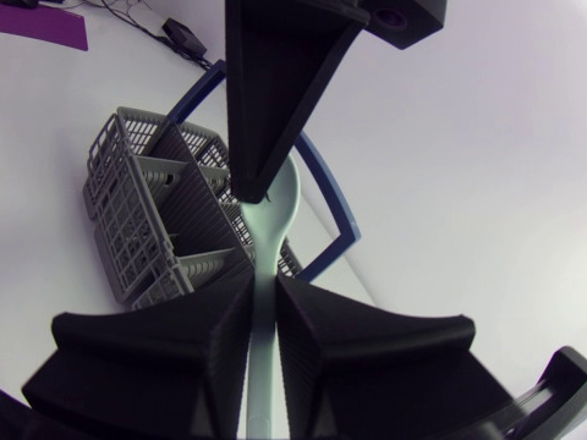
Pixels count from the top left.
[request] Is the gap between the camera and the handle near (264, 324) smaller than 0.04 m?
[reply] No
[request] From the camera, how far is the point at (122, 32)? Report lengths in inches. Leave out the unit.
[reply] 22.5
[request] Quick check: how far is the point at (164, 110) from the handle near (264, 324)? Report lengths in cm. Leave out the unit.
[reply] 55.1
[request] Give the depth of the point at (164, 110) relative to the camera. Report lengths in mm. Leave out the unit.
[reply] 505
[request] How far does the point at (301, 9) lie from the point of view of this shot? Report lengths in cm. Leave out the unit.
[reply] 8.1
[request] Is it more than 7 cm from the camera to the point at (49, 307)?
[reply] Yes
